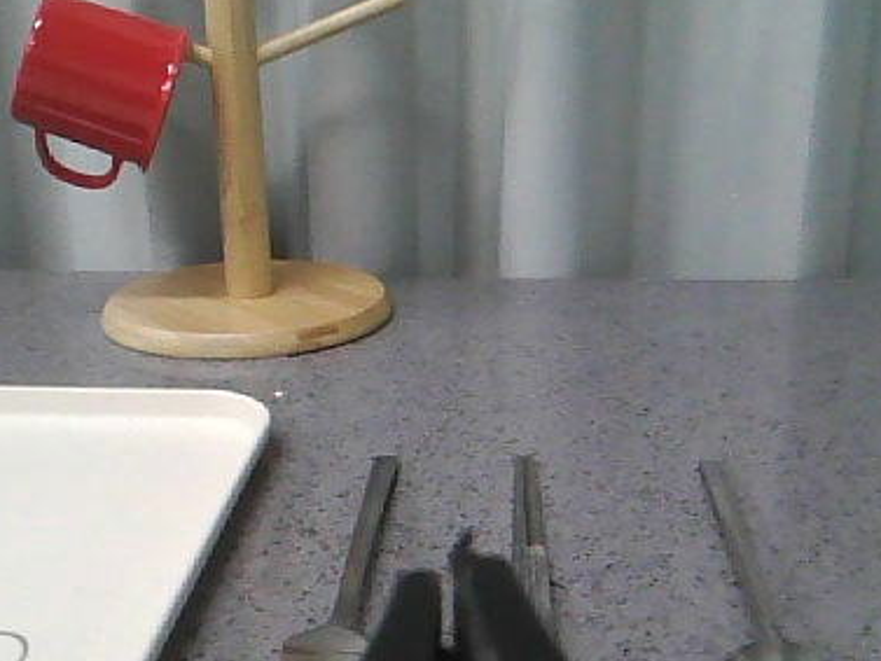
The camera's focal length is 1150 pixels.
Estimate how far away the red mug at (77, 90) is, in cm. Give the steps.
True span: about 6.7 cm
Edges: (19, 72), (164, 118)
Span in pixels = sqrt((164 - 19)^2 + (118 - 72)^2) = 152 px
Distance from the camera = focal length * true span / span in pixels = 1150 * 6.7 / 152 = 50.7 cm
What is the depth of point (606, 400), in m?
0.494
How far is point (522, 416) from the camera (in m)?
0.478
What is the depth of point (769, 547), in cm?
37.2
